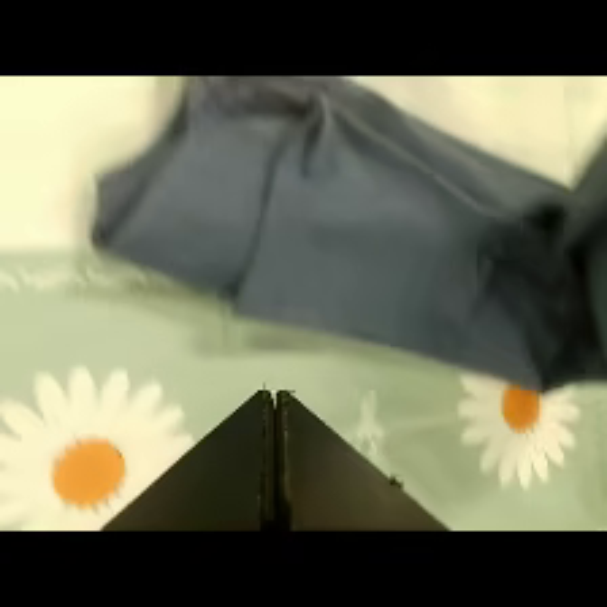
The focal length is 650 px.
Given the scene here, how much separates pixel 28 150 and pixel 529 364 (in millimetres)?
362

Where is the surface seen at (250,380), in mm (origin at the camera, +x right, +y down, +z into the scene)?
(-20, 41, 396)

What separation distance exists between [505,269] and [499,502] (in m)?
0.169

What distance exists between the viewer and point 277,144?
421 mm

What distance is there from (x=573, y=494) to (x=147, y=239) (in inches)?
14.75

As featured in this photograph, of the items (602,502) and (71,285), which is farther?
(602,502)

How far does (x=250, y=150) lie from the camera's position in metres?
0.414

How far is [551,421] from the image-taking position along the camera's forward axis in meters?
0.500

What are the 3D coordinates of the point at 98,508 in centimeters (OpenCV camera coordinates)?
(-9.9, 10.4, 34.9)

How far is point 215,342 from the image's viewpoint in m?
0.389

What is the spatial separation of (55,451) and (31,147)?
16.6 cm

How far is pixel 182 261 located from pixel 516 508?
0.990 feet

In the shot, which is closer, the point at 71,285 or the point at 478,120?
the point at 71,285

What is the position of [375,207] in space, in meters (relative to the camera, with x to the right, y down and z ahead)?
(0.062, -0.072, 0.439)

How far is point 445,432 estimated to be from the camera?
45.5cm

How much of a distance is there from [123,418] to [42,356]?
5.5 cm

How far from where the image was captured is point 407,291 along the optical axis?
45.0 cm

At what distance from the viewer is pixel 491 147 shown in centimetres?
50.0

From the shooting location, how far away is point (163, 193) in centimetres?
38.8

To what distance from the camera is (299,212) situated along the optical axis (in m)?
0.419
